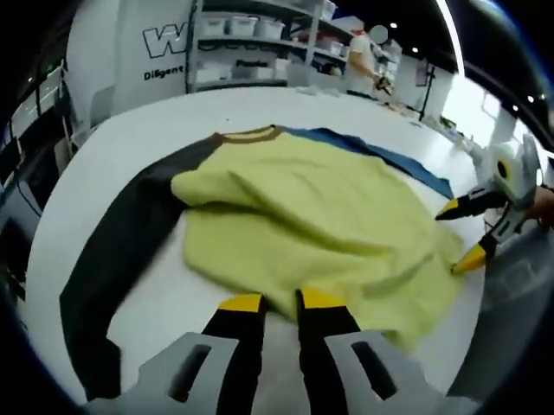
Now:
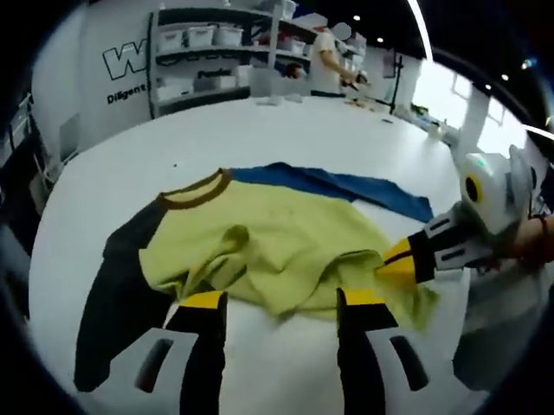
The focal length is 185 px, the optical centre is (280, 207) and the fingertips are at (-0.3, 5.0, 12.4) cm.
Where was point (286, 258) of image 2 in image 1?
[327, 193]
